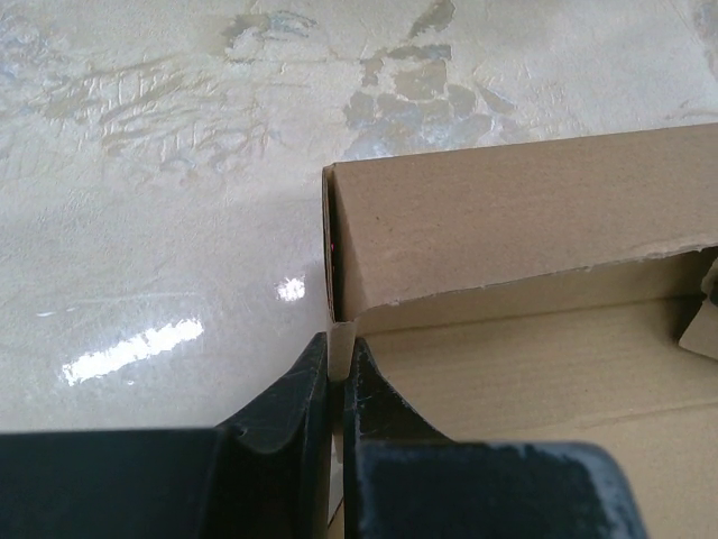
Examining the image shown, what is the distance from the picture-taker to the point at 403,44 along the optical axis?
0.22 m

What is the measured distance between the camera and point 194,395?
0.573ft

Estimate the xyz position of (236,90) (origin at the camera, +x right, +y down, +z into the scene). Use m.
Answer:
(-0.060, -0.084, 0.199)

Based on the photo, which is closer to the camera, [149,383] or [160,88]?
[149,383]

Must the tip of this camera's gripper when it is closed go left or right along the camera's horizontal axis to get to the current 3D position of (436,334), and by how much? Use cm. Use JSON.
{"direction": "right", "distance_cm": 3.8}

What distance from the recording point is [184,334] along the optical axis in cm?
17.8

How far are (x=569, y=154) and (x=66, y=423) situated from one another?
19.8 centimetres

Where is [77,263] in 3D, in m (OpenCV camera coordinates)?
(-0.117, -0.004, 0.176)

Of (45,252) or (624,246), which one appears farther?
(45,252)

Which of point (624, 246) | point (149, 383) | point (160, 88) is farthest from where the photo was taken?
point (160, 88)

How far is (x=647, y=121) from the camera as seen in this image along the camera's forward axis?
234 mm

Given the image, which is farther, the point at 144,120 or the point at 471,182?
the point at 144,120

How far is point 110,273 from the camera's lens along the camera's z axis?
0.18 metres

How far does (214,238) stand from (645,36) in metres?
0.26

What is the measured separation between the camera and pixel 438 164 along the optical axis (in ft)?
0.38

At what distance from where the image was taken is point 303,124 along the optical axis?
0.20 meters

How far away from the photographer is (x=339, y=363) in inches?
4.45

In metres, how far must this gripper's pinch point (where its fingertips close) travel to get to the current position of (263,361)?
0.05

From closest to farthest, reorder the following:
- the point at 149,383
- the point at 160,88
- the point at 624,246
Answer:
the point at 624,246 < the point at 149,383 < the point at 160,88

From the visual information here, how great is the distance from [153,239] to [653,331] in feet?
0.73

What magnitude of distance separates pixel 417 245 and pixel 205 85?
15.3 cm

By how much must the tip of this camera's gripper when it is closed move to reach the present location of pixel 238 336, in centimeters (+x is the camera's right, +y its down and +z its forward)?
(-4.5, 0.2, 3.3)

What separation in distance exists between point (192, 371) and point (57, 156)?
0.11m

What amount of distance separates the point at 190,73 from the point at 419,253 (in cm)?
16.2

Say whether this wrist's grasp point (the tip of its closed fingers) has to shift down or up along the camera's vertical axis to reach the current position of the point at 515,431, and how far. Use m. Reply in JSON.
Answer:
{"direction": "down", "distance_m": 0.040}

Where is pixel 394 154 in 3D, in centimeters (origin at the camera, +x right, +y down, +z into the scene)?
(1.3, -5.6, 20.6)

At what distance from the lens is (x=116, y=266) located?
0.585 feet
